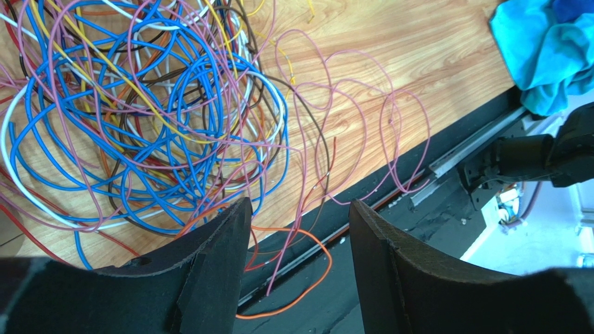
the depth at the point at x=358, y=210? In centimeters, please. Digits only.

12.8

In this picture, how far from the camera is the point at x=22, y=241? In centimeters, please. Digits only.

15.7

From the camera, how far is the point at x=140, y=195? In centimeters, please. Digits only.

19.2

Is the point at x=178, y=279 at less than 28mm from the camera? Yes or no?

No.

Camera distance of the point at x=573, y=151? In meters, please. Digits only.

0.342

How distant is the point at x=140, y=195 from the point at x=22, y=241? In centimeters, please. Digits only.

6.0

